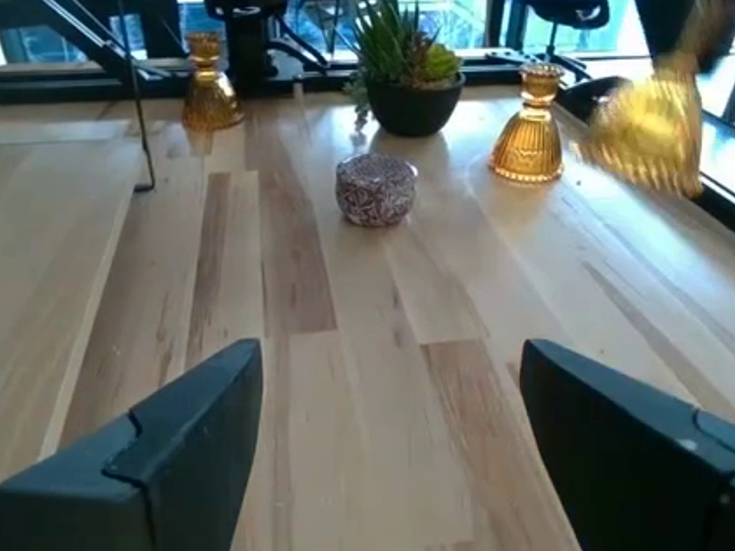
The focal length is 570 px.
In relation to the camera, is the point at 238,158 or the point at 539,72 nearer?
the point at 539,72

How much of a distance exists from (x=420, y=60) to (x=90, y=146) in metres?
0.313

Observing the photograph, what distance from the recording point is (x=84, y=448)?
0.064 meters

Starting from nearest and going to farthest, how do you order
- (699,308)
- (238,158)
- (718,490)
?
(718,490) < (699,308) < (238,158)

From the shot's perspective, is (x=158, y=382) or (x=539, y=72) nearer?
(x=158, y=382)

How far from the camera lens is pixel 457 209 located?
467mm

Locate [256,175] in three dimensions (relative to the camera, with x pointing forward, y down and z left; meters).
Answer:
(0.511, -0.091, 0.101)

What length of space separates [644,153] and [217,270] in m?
0.269

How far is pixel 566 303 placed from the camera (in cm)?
36.8

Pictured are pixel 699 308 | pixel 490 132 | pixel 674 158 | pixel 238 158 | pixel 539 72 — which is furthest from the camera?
pixel 490 132

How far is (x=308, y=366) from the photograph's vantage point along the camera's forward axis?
31.5 centimetres

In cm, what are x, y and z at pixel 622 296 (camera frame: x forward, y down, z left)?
(37.7, 1.4, -16.7)

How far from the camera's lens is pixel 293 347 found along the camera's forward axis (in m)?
0.328

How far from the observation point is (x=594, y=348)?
0.335 m

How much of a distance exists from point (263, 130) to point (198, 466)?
56.4 centimetres

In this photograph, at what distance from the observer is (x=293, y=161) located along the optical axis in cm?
53.7

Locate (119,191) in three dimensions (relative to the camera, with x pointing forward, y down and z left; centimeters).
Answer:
(38.5, -5.8, 17.2)

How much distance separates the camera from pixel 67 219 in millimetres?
349

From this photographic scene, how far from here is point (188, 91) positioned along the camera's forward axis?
23.71 inches

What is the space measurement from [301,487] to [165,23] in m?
1.097

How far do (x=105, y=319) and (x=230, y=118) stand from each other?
0.332 meters

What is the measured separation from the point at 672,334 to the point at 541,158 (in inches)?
8.60

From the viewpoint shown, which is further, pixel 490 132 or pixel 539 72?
pixel 490 132
